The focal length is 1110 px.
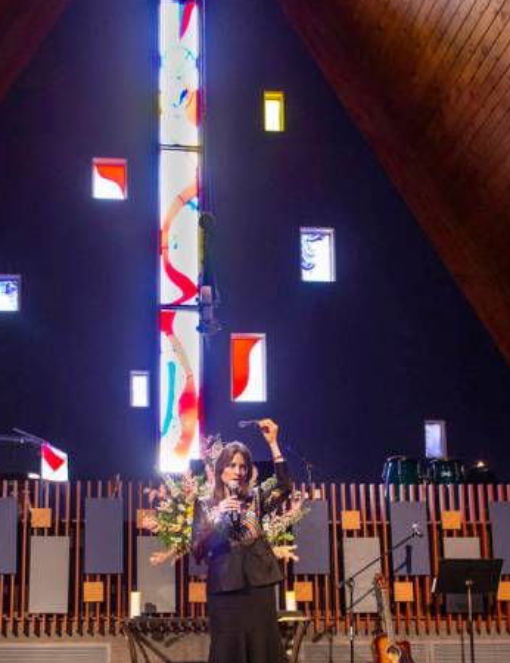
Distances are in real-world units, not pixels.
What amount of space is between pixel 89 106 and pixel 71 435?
3.40m

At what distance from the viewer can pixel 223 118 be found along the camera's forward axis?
11625 mm

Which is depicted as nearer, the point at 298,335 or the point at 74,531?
the point at 74,531

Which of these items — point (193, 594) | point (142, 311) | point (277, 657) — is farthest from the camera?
point (142, 311)

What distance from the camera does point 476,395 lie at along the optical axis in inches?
440

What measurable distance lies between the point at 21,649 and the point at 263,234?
5028 mm

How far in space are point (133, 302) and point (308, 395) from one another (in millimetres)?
1964

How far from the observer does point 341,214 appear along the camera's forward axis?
37.8 feet

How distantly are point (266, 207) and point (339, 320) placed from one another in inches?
55.0

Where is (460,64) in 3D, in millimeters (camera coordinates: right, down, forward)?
(1762, -2294, 9745)

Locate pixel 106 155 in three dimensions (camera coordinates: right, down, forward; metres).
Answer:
(-1.51, -1.79, 11.29)

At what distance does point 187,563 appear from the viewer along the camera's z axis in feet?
27.9

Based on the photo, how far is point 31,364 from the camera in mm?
10599

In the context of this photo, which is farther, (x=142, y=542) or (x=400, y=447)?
(x=400, y=447)

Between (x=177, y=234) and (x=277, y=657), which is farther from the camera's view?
(x=177, y=234)

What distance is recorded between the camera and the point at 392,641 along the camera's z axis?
283 inches

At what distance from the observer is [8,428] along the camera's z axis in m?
10.4

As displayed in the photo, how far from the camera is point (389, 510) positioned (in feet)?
29.0

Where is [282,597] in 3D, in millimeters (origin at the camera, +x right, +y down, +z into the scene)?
(207, 2007, 8261)

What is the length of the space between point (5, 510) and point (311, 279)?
435cm

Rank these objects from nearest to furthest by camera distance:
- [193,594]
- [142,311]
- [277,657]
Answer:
[277,657]
[193,594]
[142,311]

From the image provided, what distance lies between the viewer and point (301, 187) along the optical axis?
11.6 meters

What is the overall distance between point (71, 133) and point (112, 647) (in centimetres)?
542
